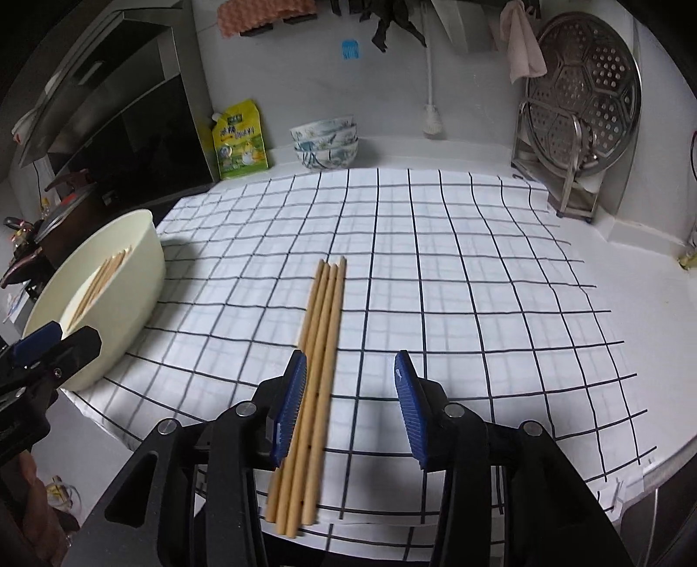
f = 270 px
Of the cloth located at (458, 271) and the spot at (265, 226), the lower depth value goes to the cloth located at (458, 271).
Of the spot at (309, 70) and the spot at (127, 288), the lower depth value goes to the spot at (127, 288).
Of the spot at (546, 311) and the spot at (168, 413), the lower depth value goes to the spot at (168, 413).
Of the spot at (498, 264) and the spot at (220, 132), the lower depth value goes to the spot at (498, 264).
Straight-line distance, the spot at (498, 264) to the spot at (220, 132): 60.1 cm.
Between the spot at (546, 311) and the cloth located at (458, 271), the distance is 9.6 cm.
